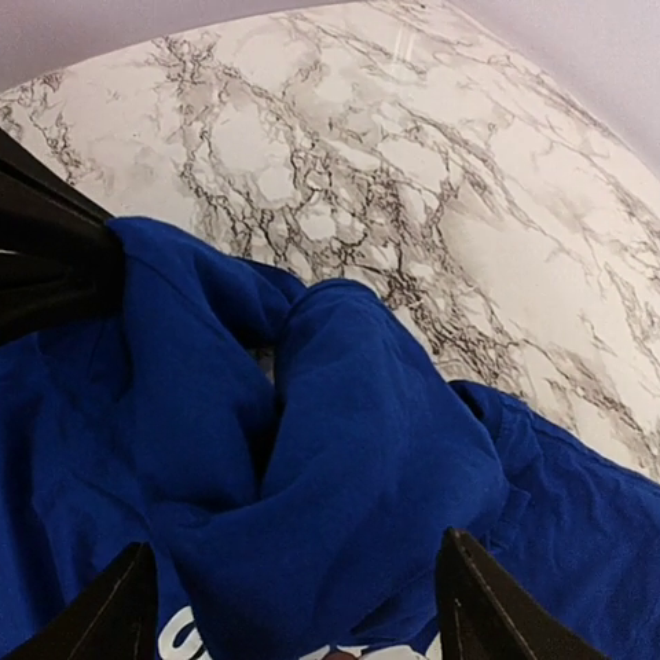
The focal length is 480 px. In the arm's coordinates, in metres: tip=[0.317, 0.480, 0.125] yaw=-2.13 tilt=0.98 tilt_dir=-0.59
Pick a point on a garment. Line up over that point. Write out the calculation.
Garment: at (293, 501)
Where the gripper would land: (293, 567)
Offset right in the picture ≈ 0.000 m
Offset up in the picture ≈ 0.014 m
Picture right, in the arm's axes = (cos(yaw), sin(yaw)) = (cos(-2.13), sin(-2.13)) = (-0.531, -0.848)
Picture up, in the arm's axes = (-sin(yaw), cos(yaw)) = (0.848, -0.531)
Move = offset right · picture right + offset up · picture up = 0.000 · (-0.531, -0.848) + 0.014 · (0.848, -0.531) = (0.012, -0.007) m
Goal = tip + move = (0.317, 0.480) + (0.012, -0.007) = (0.329, 0.473) m
Distance to move = √(0.012² + (-0.007)²) = 0.014 m
Already lined up (within 0.02 m)? 0.014 < 0.02, so yes
